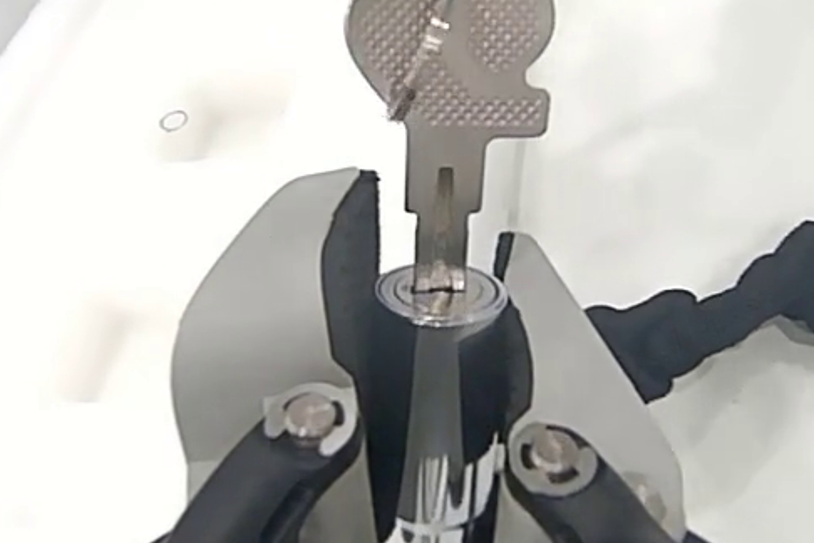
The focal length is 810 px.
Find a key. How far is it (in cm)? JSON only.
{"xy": [443, 49], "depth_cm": 10.3}
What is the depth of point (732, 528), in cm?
19.2
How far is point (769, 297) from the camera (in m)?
0.214
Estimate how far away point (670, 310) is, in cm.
21.9
